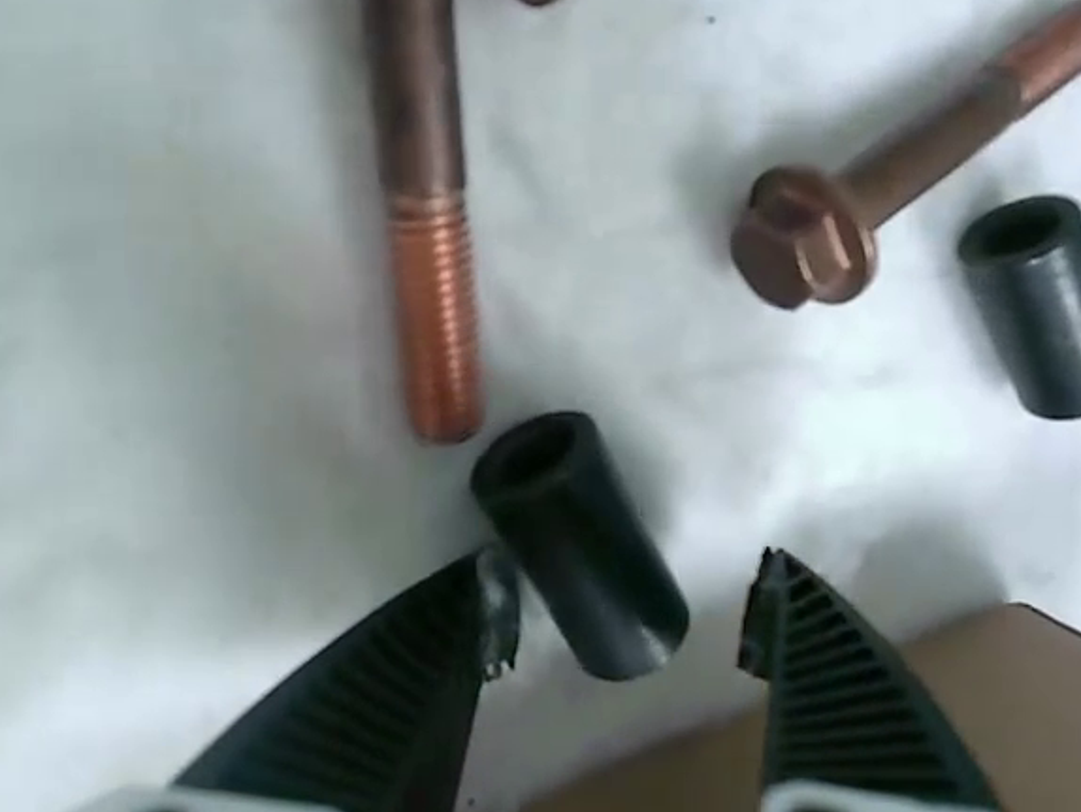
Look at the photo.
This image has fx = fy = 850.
How big is the black sleeve seen at 580,539 along its longest side, in centimetres? A rough figure will do. Spell it out.
Answer: Four centimetres.
Would you say the copper bolt seen at 417,217 or the cardboard box seen at 1002,690 is farther from the camera?
Answer: The cardboard box.
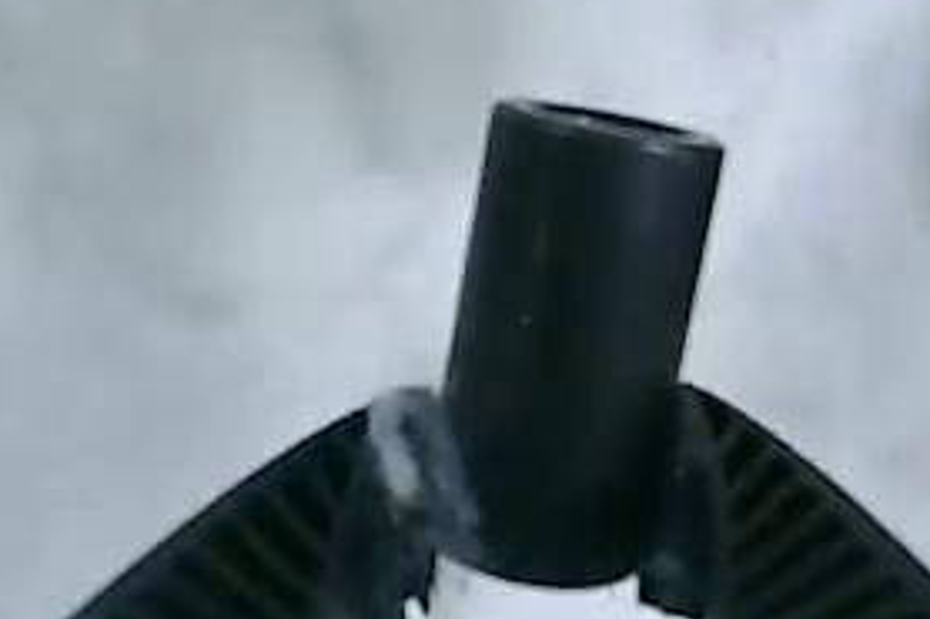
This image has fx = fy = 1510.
How big is the short black sleeve seen at 580,312 along its longest side, in centimetres? A rough figure will do. Spell it out.
Answer: Four centimetres.
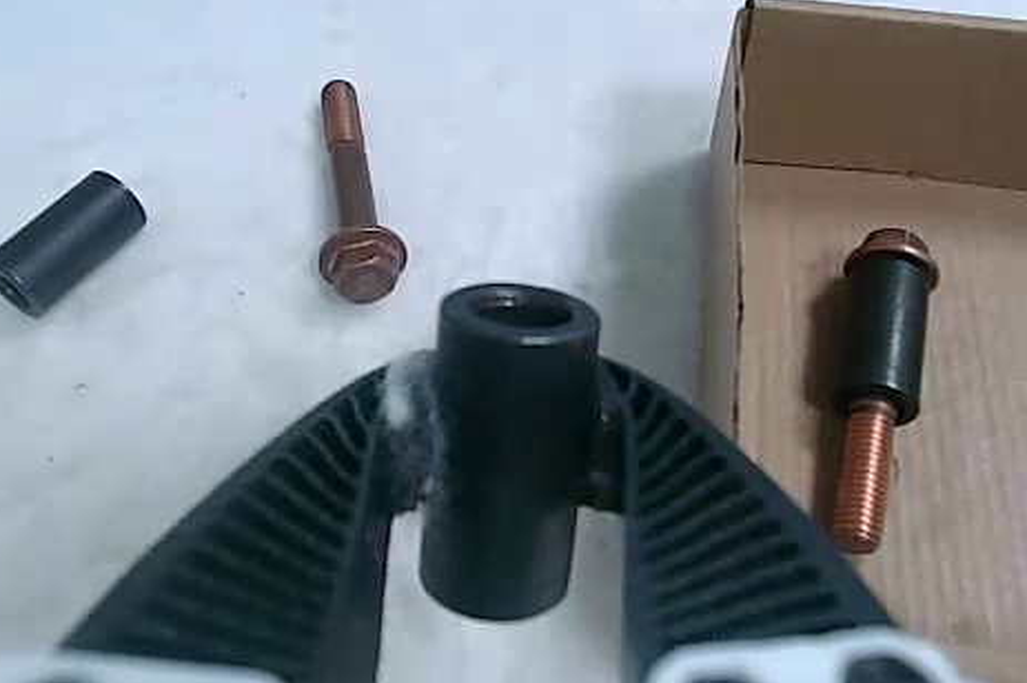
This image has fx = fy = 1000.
How big is the upright black sleeve seen at 509,435 along its longest side, in centimetres? A rough figure will do. Spell it out.
Answer: Four centimetres.
